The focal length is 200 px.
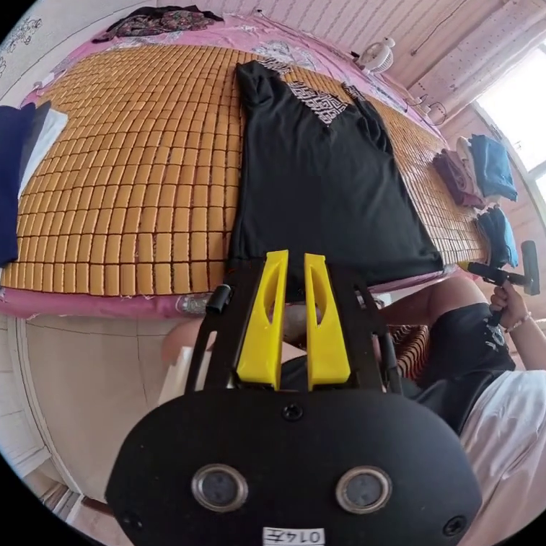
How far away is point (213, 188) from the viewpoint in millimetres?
347

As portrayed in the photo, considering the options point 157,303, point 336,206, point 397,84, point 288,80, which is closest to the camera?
point 157,303

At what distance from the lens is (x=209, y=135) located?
1.224 ft

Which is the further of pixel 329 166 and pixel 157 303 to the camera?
pixel 329 166

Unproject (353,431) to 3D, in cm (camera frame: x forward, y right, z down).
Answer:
(4.3, 2.0, 4.4)

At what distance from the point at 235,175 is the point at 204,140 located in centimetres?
11.9

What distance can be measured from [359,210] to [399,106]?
1.28 meters

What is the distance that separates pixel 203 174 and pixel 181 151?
3.12 inches

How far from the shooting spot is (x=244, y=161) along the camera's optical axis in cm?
37.7

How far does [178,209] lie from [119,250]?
12.1 cm

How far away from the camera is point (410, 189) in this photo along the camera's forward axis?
0.57 m

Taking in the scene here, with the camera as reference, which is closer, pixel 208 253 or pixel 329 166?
pixel 208 253

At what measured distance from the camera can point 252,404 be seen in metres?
0.05

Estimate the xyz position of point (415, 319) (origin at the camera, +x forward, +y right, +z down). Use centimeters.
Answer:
(68.9, 57.3, 20.7)

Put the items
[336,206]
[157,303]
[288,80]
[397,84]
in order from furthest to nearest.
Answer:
[397,84] → [288,80] → [336,206] → [157,303]

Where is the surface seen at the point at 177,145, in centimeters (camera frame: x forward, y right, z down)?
(34.4, -20.7, -25.4)

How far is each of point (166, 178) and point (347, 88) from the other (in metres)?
0.97

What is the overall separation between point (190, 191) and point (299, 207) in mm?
214

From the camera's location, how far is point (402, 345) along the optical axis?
0.44 meters

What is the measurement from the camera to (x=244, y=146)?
1.263 ft

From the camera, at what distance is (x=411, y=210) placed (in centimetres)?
52.4

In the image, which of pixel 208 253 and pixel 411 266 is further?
pixel 411 266

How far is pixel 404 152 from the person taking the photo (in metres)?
0.67
